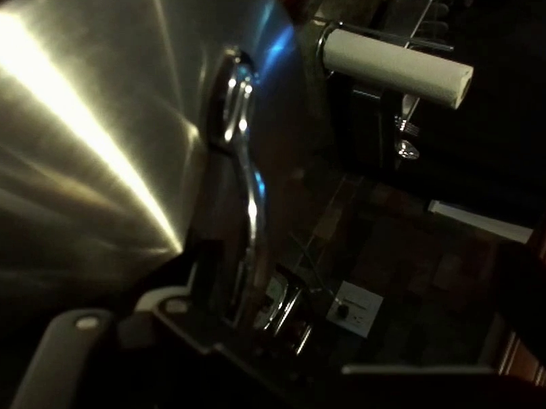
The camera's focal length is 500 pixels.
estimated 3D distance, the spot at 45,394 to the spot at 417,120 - 1.284 m
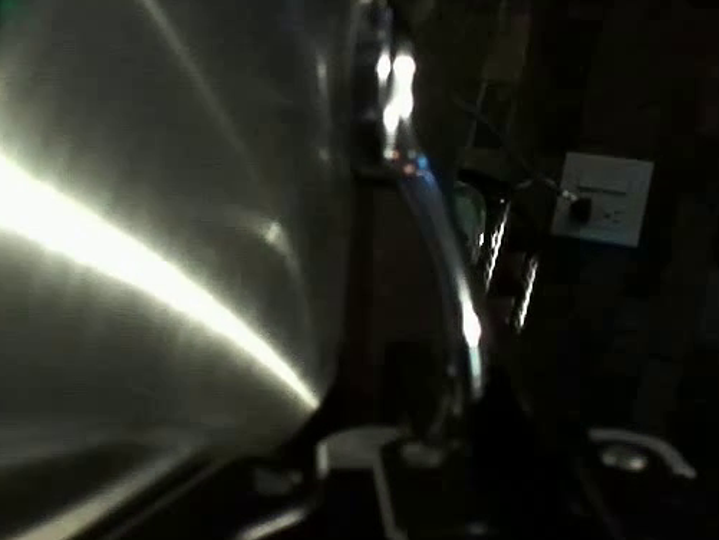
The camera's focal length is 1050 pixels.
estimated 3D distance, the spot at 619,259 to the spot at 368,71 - 1.241 m
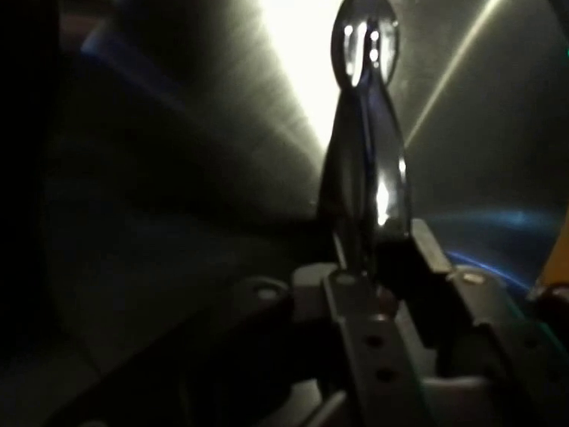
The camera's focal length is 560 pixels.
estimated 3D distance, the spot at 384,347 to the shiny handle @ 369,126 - 0.077 m
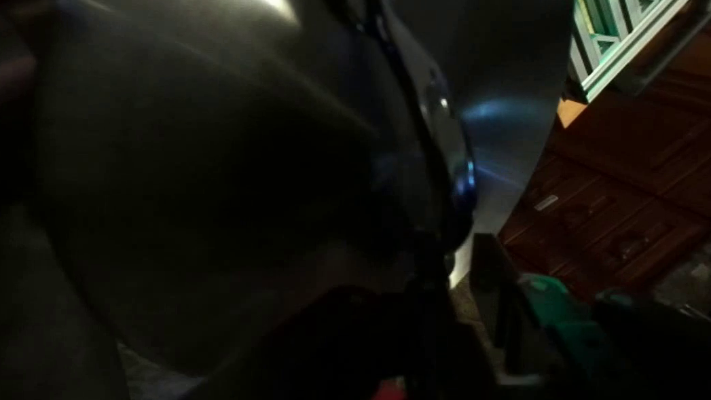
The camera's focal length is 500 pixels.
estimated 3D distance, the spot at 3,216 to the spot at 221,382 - 0.403 m
